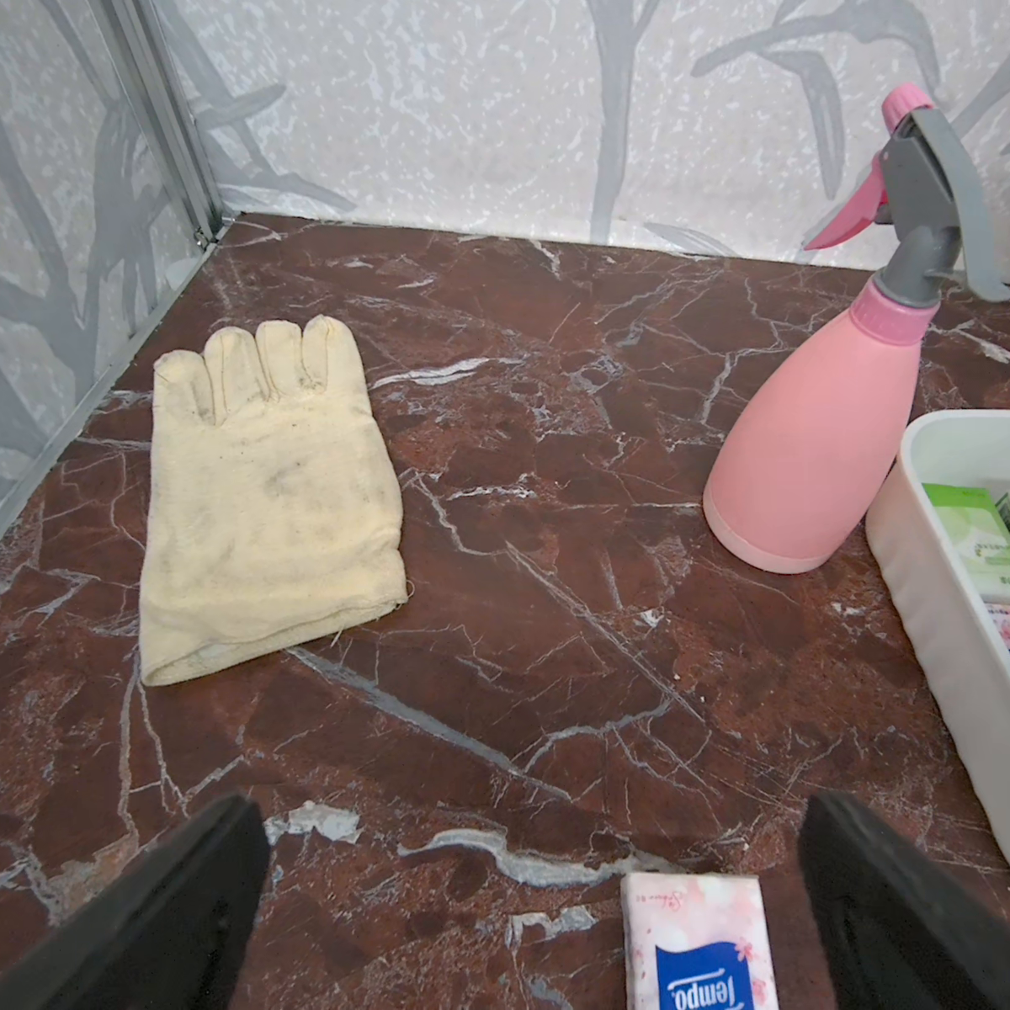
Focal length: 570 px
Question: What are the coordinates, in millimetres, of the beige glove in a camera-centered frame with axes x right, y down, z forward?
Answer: (-150, 8, 330)

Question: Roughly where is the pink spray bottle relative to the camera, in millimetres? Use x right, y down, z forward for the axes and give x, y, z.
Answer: (133, -21, 273)

